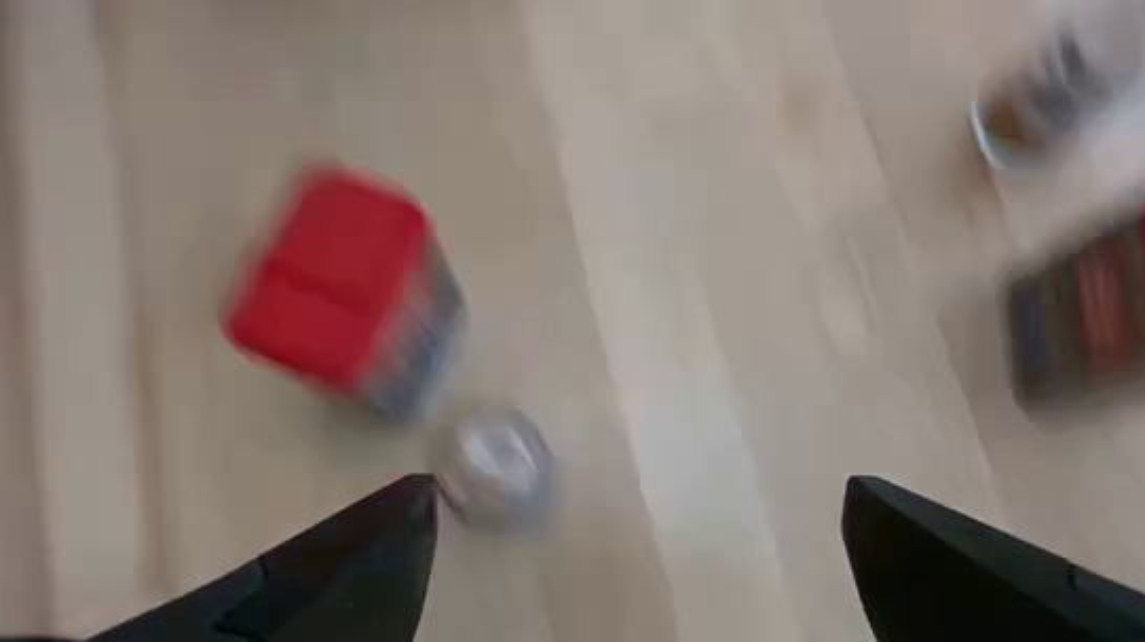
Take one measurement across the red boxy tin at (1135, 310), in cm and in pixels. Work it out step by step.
Physical size ~ 5.2 cm
Endpoints: (1122, 222), (1144, 370)
Size in pixels = sqrt((1144 - 1122)**2 + (370 - 222)**2) = 150 px
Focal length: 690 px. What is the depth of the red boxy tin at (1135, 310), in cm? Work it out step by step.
Distance = focal length * physical size / size in pixels = 690 * 5.2 / 150 = 23.9 cm
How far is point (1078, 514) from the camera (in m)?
0.270
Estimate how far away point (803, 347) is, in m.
0.286
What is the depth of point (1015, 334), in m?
0.285
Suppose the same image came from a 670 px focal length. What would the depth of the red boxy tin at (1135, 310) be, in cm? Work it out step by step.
Distance = focal length * physical size / size in pixels = 670 * 5.2 / 150 = 23.2 cm
